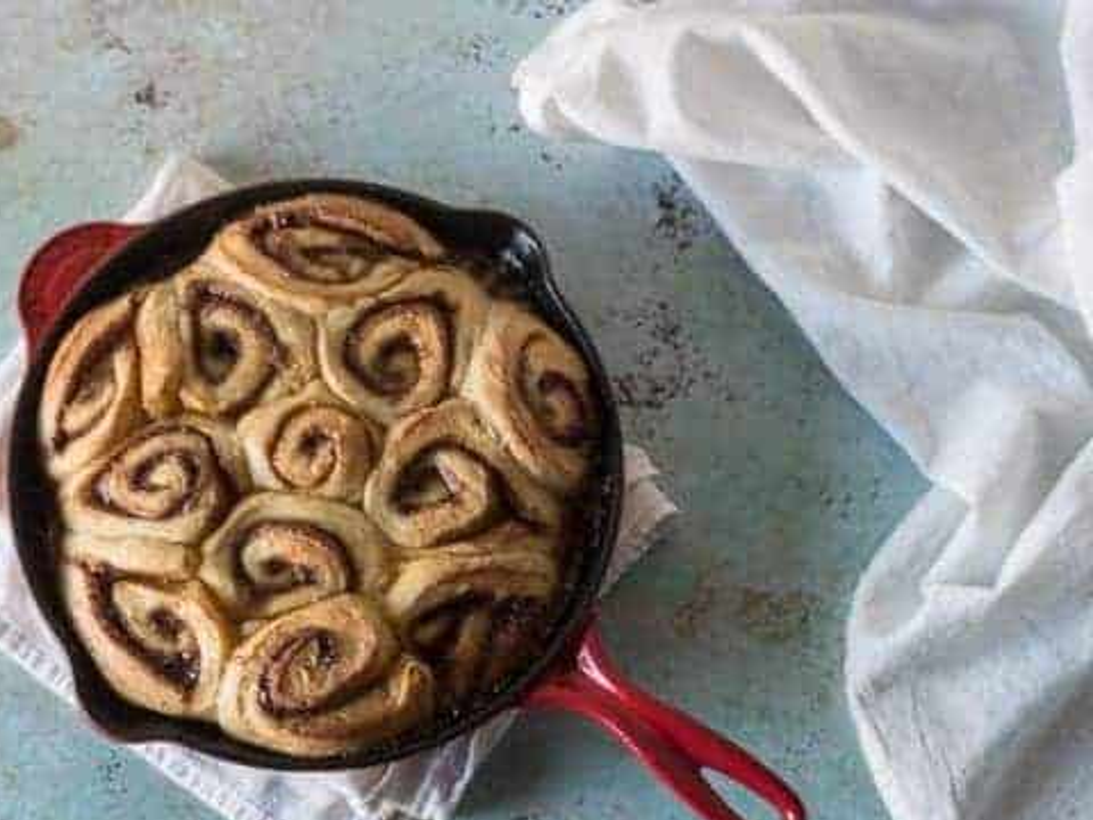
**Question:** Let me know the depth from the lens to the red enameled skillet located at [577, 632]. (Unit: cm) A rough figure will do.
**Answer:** Roughly 132 cm.

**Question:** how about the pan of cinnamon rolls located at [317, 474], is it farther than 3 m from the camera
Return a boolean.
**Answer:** False

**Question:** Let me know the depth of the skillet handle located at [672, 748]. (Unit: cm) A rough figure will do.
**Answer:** Roughly 132 cm.

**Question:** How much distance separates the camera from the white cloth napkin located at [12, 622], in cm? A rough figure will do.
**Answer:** Roughly 141 cm.

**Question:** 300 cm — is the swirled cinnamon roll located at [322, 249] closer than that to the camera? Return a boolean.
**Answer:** True

